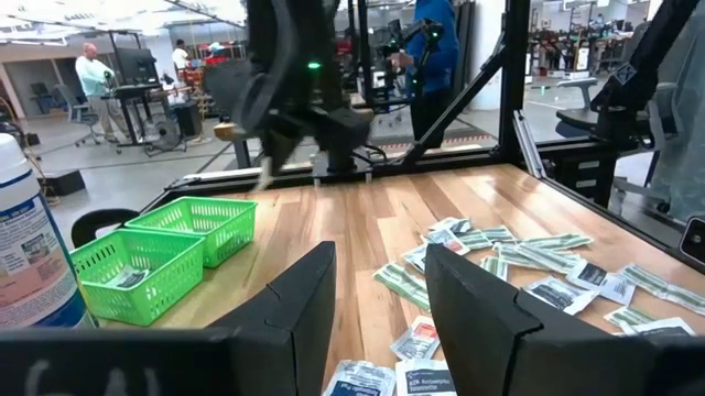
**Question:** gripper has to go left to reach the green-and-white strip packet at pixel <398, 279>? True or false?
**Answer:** False.

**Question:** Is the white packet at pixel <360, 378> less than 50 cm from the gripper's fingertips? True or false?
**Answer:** True.

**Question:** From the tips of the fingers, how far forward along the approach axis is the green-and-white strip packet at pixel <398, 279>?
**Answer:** 26.3 cm.

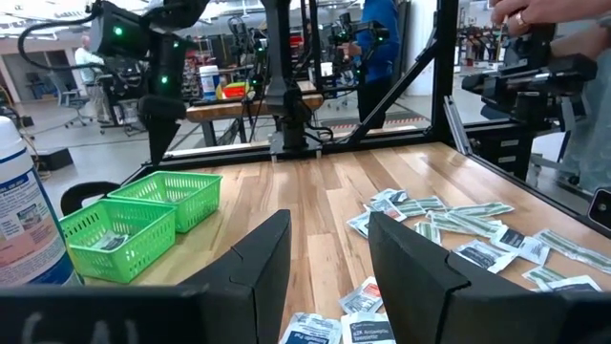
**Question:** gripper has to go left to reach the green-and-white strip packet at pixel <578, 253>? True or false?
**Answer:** False.

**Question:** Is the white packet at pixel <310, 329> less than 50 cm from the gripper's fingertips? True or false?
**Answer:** True.

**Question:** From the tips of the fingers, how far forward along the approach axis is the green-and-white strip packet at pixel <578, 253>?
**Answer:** 20.3 cm.

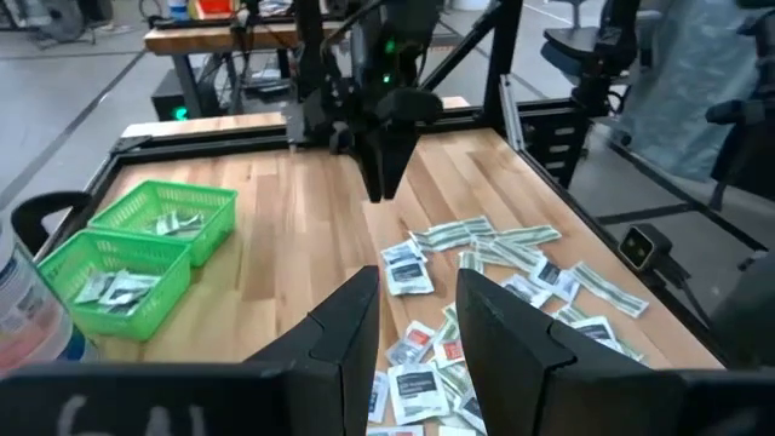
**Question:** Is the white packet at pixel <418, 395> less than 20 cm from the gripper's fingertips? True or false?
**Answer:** False.

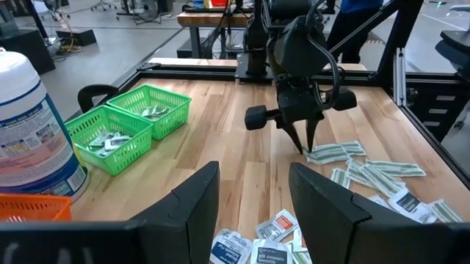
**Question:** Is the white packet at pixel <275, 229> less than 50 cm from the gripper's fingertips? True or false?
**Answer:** True.

